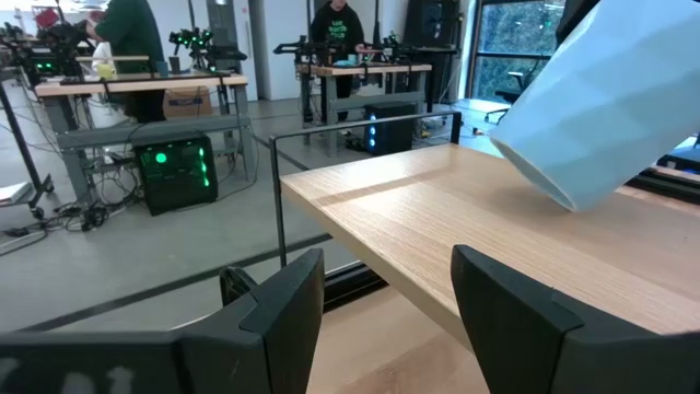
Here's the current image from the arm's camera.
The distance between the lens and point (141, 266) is 1.93 m.
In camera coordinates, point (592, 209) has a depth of 0.23 m.
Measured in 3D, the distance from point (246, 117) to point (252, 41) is 2.42 m.
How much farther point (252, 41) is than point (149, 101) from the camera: 2.13 m.
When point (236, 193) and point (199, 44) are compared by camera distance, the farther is point (236, 193).
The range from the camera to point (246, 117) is 2.66 m.
